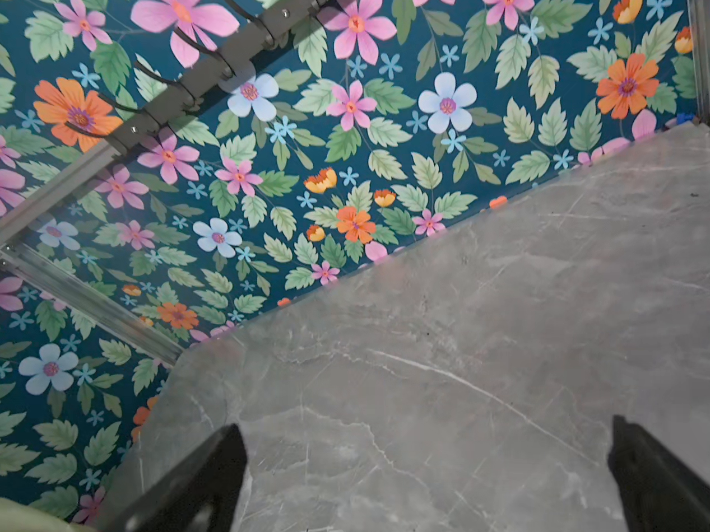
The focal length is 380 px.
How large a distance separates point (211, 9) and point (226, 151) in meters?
0.20

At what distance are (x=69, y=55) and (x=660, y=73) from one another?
805 millimetres

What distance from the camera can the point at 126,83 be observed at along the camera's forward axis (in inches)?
22.86

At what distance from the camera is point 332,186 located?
645mm

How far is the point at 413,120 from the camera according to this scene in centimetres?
53.7

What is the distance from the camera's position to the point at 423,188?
0.61 metres

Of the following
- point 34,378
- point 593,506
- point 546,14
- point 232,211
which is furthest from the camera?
point 34,378

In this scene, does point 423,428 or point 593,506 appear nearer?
point 593,506

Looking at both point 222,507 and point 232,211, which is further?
point 232,211

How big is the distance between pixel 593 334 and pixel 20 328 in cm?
99.6

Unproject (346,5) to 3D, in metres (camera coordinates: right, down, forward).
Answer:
(-0.010, -0.305, 0.454)

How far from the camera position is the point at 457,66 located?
47.4 cm

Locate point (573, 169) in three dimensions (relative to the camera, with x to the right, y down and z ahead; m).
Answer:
(0.345, -0.142, 0.537)

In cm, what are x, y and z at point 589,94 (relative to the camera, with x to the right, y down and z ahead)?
(32.6, -22.2, 46.1)

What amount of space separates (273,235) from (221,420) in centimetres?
31.3

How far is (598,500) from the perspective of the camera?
305 mm

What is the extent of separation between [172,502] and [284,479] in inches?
20.55

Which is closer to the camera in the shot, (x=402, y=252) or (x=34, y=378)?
(x=402, y=252)

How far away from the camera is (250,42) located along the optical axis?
0.48m

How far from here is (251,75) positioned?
543mm

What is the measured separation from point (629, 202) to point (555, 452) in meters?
0.31

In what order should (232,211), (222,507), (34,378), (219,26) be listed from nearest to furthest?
(222,507) < (219,26) < (232,211) < (34,378)

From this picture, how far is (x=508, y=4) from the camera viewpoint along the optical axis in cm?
41.2
